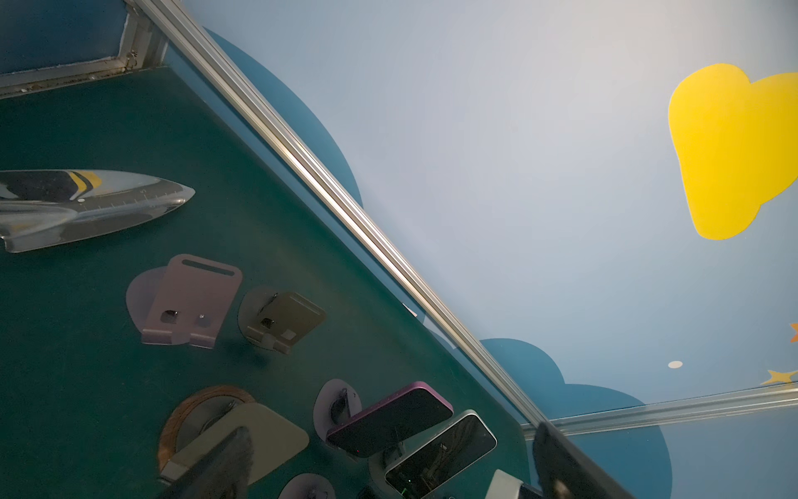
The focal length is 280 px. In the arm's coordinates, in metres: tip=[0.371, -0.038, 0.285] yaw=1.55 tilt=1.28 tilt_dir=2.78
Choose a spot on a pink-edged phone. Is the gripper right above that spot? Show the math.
Pink-edged phone: pixel (414, 409)
Spot straight below the gripper: (152, 488)
Gap right in the picture ≈ 0.175 m
Gap up in the picture ≈ 0.065 m
Picture right, in the arm's axes = (cos(yaw), sin(yaw)) = (cos(1.55), sin(1.55)) = (0.021, 1.000)
Picture up, in the arm's axes = (-sin(yaw), cos(yaw)) = (-1.000, 0.021)
Move = gap right × picture right + gap up × picture up = 0.175 × (0.021, 1.000) + 0.065 × (-1.000, 0.021) = (-0.061, 0.176) m
New position = tip + move = (0.371, -0.038) + (-0.061, 0.176) = (0.310, 0.138) m
Distance to move = √((-0.061)² + 0.176²) = 0.186 m
Lined up (within 0.02 m)? 0.186 ≥ 0.02, so no
